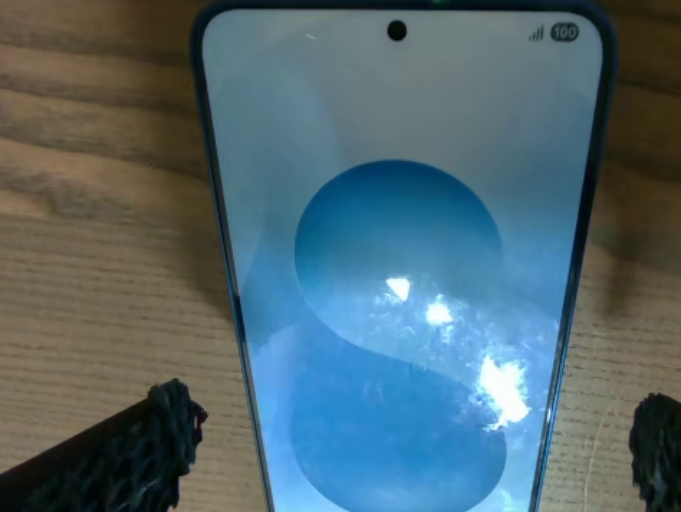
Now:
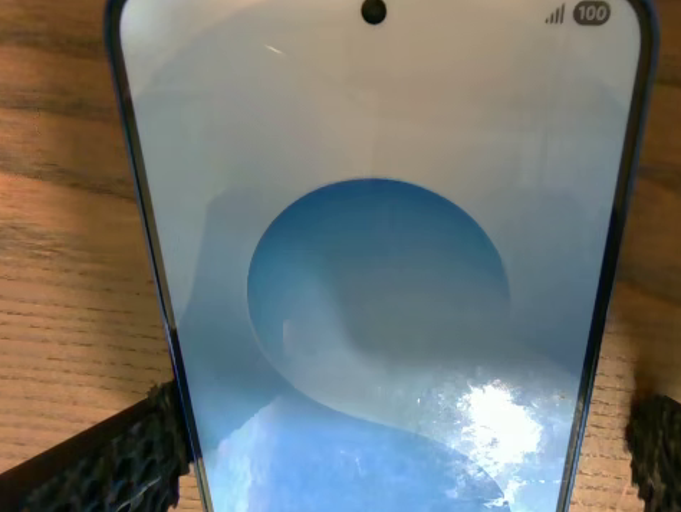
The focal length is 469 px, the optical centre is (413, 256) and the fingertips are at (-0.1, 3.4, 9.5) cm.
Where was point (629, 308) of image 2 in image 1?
[603, 267]
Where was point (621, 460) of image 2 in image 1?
[599, 397]
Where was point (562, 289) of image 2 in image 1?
[545, 249]
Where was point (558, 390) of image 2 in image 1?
[541, 333]
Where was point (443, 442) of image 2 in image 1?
[450, 375]
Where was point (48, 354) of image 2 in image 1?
[129, 303]
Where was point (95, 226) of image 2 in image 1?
[171, 199]
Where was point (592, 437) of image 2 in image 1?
[573, 377]
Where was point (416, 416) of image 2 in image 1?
[427, 353]
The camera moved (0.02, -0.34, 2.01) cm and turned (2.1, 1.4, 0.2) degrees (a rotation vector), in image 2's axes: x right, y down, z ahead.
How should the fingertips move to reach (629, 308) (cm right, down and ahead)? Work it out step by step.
Match in image 1: (603, 267)
Lens distortion: small
Corrected for the turn = (603, 267) rotated by (-2.1, -1.4, -0.2) degrees = (590, 283)
Shift in x = 590 - 629 = -39 px
Pixels from centre = 590 - 413 = 177 px
Depth = (focal length * move right - pixels from centre * move ahead) / shift = (469 * 0.02 - 177 * 2.01) / (-39) = (9.38 - 355.77) / (-39) = -346.39 / (-39) = 8.9 cm
Right of the camera = (x - centre x) * depth / focal length = (629 - 413) * 8.9 / 469 = 4.1 cm
Down from the camera = (y - centre y) * depth / focal length = (308 - 256) * 8.9 / 469 = 1.0 cm
Offset = (right, down, depth) - fingertips = (4.1, 1.0, 8.9) - (-0.1, 3.4, 9.5) = (4.2, -2.4, -0.6) cm
Would the fingertips close on that exact spot? no
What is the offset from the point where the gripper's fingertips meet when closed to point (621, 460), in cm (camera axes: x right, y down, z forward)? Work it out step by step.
Match in image 1: (599, 397)
Lens distortion: small
Corrected for the turn = (599, 397) rotated by (-2.1, -1.4, -0.2) degrees = (588, 414)
Shift in y = 414 - 460 = -46 px
Pixels from centre = 414 - 256 = 158 px
Depth = (focal length * move down - pixels from centre * move ahead) / shift = (469 * (-0.34) - 158 * 2.01) / (-46) = (-159.46 - 317.58) / (-46) = -477.04 / (-46) = 10.4 cm
Right of the camera = (x - centre x) * depth / focal length = (621 - 413) * 10.4 / 469 = 4.6 cm
Down from the camera = (y - centre y) * depth / focal length = (460 - 256) * 10.4 / 469 = 4.5 cm
Offset = (right, down, depth) - fingertips = (4.6, 4.5, 10.4) - (-0.1, 3.4, 9.5) = (4.7, 1.1, 0.9) cm
Would the fingertips close on that exact spot? maybe
